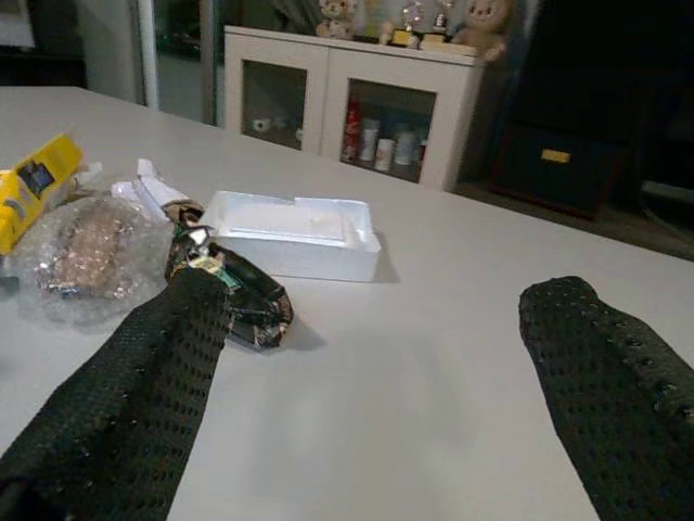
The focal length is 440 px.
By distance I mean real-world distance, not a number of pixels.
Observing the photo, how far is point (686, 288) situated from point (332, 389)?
0.38 metres

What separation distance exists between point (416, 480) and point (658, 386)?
0.523 feet

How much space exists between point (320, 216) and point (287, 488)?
0.802ft

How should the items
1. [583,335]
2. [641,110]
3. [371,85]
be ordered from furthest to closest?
[371,85] → [641,110] → [583,335]

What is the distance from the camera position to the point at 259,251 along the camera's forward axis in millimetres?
343

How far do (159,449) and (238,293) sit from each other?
20.9 cm

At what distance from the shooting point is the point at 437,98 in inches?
37.79

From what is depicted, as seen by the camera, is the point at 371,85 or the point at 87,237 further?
the point at 371,85

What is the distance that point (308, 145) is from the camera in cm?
119.7

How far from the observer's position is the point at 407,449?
0.21m

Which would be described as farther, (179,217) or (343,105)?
(343,105)

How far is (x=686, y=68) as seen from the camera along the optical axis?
0.79 m

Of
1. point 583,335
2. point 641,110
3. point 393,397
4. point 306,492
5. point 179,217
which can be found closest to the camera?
point 583,335

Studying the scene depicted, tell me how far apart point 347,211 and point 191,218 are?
14.2 cm

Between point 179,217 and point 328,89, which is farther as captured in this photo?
point 328,89

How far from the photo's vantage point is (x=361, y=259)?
35.1cm

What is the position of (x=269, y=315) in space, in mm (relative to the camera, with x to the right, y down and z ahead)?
(-45, 35, 259)

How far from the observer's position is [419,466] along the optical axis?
0.672 ft

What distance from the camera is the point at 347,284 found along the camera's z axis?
1.157 ft

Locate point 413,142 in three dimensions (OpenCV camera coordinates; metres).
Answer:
(0.174, -0.288, 1.101)

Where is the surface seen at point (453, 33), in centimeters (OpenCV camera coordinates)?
(30.1, -61.6, 119.6)

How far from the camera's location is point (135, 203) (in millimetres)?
347

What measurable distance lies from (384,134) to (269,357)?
3.174 ft
